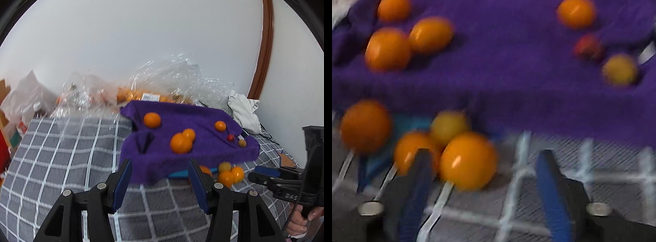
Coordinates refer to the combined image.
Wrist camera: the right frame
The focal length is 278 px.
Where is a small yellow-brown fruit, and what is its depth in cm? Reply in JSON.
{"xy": [619, 70], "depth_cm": 18.5}
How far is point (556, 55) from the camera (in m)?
0.234
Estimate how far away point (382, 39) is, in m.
0.233
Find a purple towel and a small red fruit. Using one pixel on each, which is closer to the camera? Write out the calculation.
Purple towel: at (506, 15), depth ≈ 29.1 cm
Small red fruit: at (588, 47), depth ≈ 21.3 cm
Depths: 21.3 < 29.1
Closer: small red fruit
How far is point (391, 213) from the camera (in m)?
0.075
